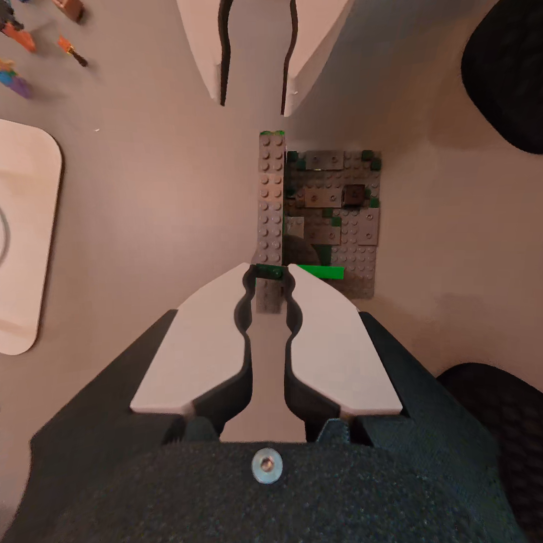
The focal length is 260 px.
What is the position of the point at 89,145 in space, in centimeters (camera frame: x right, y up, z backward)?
(-17.2, 11.8, -25.5)

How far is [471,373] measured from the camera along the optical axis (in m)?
0.226

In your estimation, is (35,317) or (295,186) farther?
(35,317)

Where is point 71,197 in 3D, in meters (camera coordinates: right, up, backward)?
(-0.194, 0.071, -0.259)

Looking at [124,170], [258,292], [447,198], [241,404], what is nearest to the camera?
[241,404]

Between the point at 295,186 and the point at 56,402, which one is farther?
the point at 56,402

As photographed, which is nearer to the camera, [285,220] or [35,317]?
[285,220]

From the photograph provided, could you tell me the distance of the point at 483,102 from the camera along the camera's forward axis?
222mm

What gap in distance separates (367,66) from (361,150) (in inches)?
2.70

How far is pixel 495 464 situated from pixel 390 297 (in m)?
0.167

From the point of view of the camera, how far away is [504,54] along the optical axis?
0.209 m

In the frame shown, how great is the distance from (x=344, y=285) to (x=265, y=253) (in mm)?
104

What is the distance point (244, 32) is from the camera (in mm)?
240

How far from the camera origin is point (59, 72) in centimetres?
25.4

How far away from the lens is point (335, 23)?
117mm

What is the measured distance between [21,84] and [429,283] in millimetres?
414

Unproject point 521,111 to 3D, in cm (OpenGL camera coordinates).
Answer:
(19.7, 12.4, -21.1)

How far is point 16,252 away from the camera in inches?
10.27

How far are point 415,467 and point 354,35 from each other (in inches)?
11.94

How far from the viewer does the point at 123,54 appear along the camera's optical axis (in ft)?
0.816

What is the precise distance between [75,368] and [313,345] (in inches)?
11.70

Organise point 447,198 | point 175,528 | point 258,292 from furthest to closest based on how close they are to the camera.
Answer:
point 447,198
point 258,292
point 175,528

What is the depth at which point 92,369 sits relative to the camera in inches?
10.45
